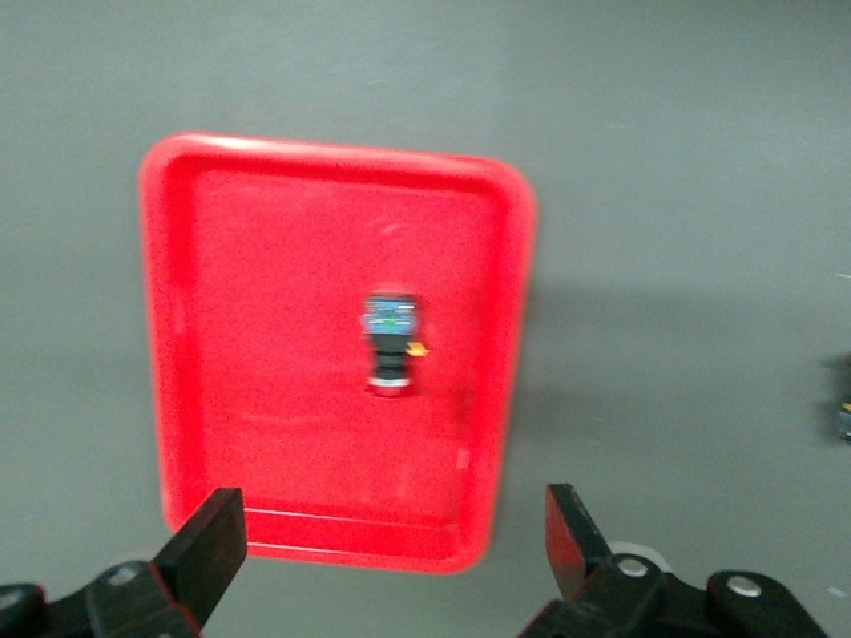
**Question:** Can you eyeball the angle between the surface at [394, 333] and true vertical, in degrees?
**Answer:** 84

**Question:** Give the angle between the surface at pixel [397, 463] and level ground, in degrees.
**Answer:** 1

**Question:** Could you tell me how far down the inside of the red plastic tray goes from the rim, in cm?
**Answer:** 2.3

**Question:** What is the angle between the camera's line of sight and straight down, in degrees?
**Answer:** 16

